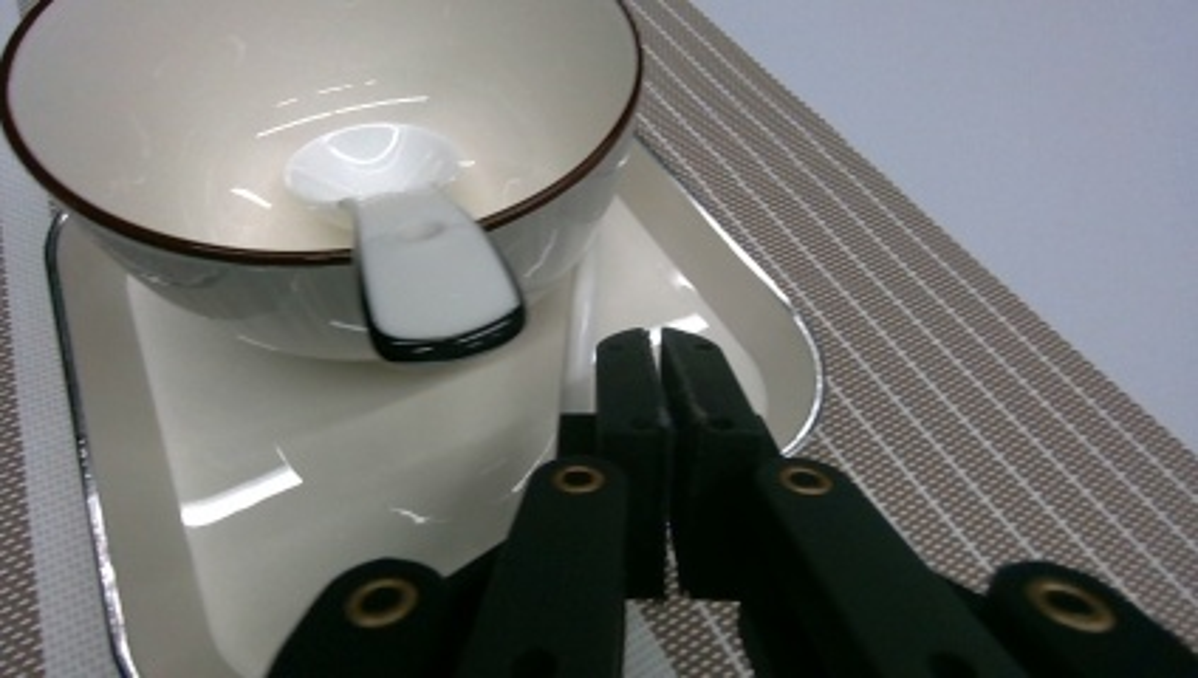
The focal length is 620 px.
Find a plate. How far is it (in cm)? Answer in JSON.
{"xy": [281, 467], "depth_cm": 13.7}
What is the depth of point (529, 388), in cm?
15.4
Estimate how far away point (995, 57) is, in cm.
27.1
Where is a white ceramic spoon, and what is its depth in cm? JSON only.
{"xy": [371, 170], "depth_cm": 16.3}
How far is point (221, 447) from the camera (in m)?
0.138
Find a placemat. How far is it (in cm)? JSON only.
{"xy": [1012, 461], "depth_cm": 15.8}
